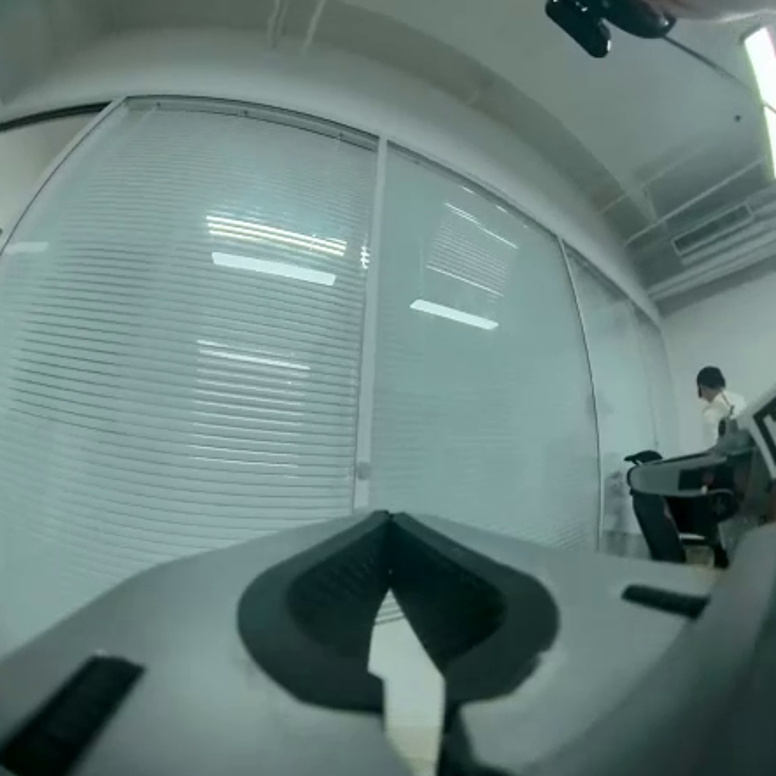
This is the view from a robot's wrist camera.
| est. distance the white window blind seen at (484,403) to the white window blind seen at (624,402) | 1186 mm |
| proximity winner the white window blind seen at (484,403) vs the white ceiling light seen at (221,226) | The white ceiling light |
